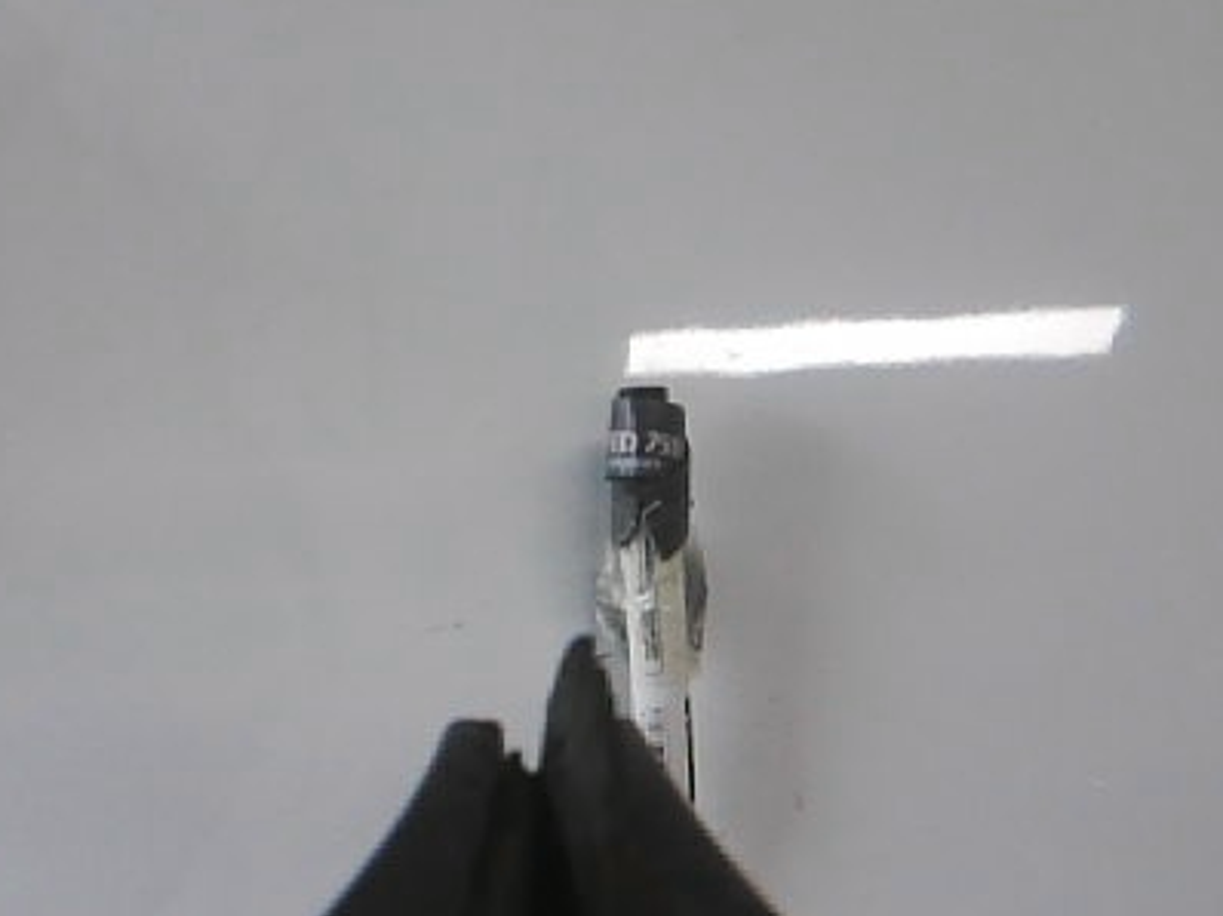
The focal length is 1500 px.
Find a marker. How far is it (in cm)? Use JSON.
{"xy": [652, 567], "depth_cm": 37.4}
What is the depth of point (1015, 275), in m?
0.40
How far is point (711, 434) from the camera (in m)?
0.40
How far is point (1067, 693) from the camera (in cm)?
40.3
